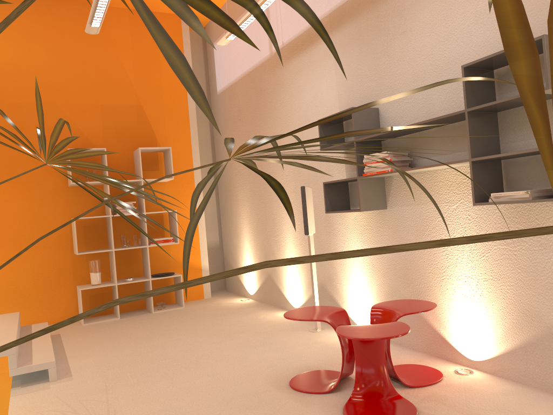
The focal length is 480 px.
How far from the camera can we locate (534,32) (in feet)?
8.40

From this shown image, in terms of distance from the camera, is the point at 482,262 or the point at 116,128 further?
the point at 116,128

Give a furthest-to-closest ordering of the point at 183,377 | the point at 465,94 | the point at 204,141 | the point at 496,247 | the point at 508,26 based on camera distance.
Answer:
the point at 204,141 → the point at 183,377 → the point at 496,247 → the point at 465,94 → the point at 508,26

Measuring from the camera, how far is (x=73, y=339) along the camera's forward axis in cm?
478

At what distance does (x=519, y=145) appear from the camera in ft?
8.80

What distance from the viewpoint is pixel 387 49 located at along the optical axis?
3.58 meters

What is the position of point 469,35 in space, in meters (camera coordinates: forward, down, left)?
(2.92, -1.05, -1.18)

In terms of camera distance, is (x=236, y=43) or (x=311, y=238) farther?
(x=236, y=43)

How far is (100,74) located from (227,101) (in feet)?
5.29

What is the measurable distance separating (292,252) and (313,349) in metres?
1.47

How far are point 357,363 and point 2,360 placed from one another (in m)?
4.45

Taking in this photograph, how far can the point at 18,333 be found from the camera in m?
4.08

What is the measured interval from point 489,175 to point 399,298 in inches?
51.1

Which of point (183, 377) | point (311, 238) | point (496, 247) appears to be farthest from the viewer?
point (311, 238)

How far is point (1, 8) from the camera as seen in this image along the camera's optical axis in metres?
5.50

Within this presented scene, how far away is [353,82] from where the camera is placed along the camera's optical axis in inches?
156

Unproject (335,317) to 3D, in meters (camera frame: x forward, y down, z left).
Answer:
(3.01, 0.69, -0.37)

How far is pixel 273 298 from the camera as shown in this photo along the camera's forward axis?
5.59 metres

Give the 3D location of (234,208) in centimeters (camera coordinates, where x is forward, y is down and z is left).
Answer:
(644, 2, 56)

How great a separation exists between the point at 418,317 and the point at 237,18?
424 centimetres

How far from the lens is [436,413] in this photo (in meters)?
2.50

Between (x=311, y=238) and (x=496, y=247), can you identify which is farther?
(x=311, y=238)

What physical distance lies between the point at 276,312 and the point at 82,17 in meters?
4.27
